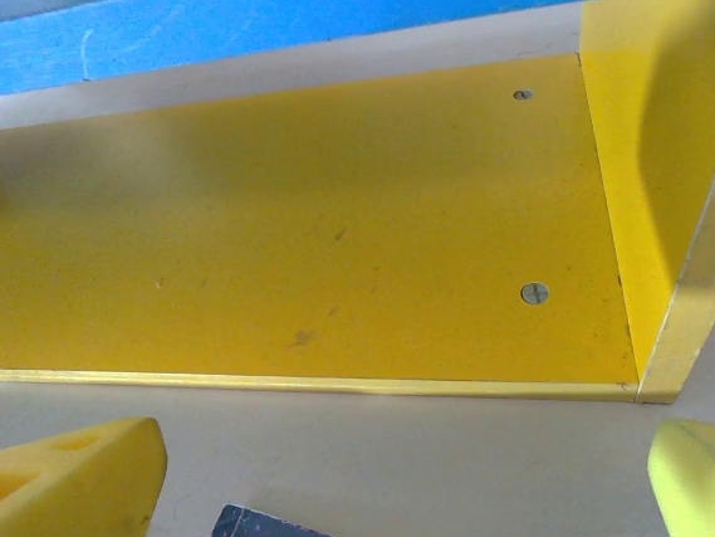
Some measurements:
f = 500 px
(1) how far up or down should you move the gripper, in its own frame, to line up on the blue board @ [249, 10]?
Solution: Up: 7.4 centimeters.
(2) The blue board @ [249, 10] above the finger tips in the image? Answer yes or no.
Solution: Yes.
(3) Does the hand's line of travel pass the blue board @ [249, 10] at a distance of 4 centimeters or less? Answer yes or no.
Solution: No.
